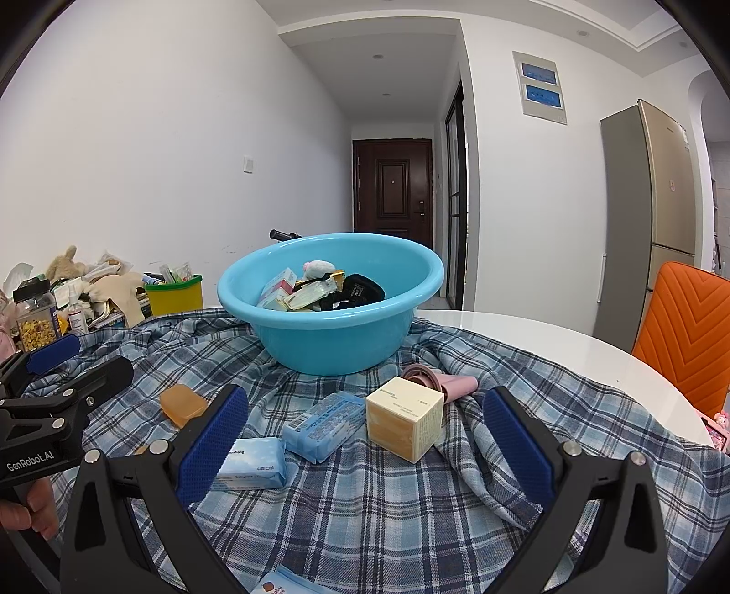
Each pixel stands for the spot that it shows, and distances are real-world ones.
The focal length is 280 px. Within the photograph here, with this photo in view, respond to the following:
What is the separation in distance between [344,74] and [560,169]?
7.267 ft

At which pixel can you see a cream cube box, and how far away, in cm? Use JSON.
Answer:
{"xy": [403, 424], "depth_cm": 19.7}

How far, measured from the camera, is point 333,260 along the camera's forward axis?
508 mm

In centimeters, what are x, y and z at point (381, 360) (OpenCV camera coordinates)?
(2.3, 6.8, 35.0)

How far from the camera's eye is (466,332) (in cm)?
40.4

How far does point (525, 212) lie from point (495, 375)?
1.48 m

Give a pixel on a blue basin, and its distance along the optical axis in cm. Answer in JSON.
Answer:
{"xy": [328, 338], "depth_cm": 28.7}

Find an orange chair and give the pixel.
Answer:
(688, 330)

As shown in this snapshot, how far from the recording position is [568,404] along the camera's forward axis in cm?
23.6

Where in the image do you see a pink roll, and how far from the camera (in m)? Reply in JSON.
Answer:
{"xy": [438, 380], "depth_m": 0.252}

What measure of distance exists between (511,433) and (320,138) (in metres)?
2.95

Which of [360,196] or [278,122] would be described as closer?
[278,122]

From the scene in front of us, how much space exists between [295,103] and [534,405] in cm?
237.7

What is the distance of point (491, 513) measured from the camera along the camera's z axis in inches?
5.67

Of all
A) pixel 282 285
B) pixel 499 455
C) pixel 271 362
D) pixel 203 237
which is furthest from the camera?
pixel 203 237

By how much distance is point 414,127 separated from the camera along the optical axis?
3.55 m

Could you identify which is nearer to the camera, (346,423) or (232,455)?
(232,455)

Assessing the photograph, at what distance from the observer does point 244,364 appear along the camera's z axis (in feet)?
1.21

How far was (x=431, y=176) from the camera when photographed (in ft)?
12.42

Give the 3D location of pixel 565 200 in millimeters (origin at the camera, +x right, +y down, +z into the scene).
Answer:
(1222, -641, 1284)

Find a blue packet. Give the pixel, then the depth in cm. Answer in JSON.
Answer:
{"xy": [326, 424], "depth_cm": 22.1}

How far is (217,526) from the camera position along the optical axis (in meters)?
0.13

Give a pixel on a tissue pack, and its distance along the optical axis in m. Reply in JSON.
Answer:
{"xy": [252, 463], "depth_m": 0.176}
